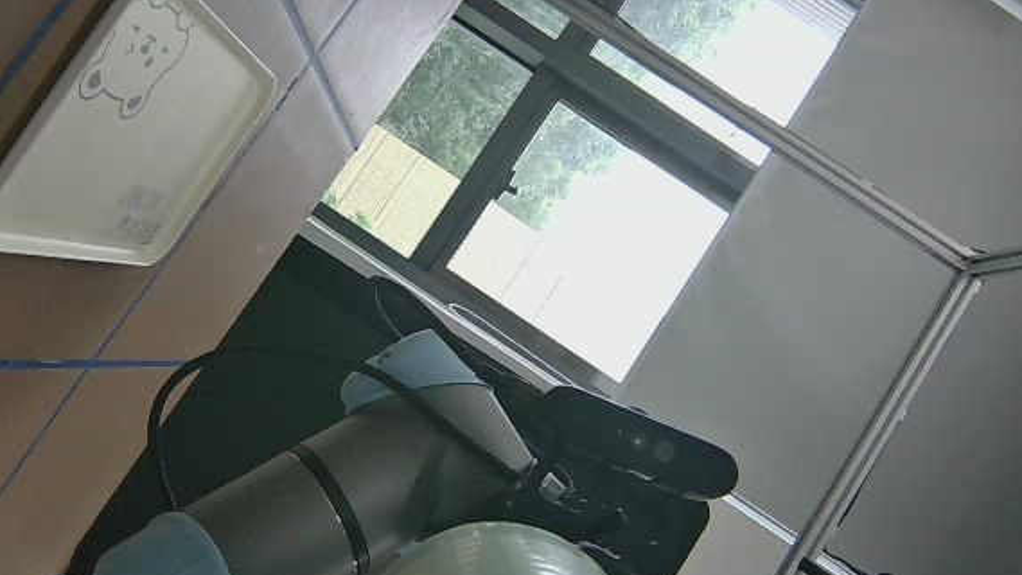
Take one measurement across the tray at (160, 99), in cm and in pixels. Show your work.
True size ≈ 22.4 cm
Edges: (49, 256), (216, 20)
Size in pixels = √((216 − 49)² + (256 − 20)²) = 289 px
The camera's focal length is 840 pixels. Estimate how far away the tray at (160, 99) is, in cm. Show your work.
Depth = focal length × true size ÷ size in pixels = 840 × 22.4 ÷ 289 = 65.1 cm
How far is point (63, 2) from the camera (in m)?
0.491
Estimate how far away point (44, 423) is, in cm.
84.2
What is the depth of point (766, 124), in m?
1.302
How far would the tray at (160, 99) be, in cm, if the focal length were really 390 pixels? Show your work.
Depth = focal length × true size ÷ size in pixels = 390 × 22.4 ÷ 289 = 30.2 cm
